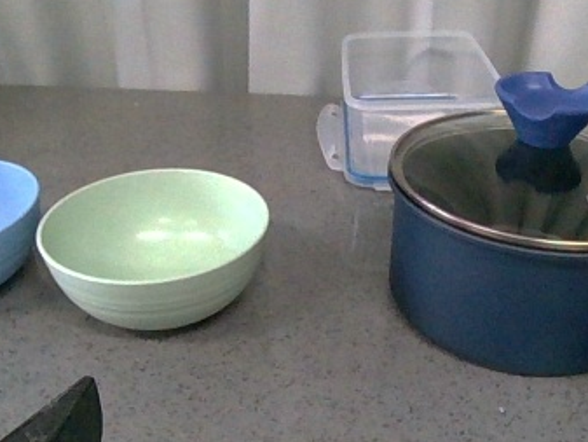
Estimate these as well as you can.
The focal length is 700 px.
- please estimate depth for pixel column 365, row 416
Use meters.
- Somewhere near 0.352 meters.
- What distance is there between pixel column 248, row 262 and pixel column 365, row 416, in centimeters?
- Somewhere around 10.8 centimeters.
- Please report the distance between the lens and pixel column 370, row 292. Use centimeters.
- 44.8 centimeters, roughly.
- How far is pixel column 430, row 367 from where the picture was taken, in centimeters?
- Roughly 38.5 centimeters from the viewpoint.
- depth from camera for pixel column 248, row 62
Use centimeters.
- About 77.4 centimeters from the camera.
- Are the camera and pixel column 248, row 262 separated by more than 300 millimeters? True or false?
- True
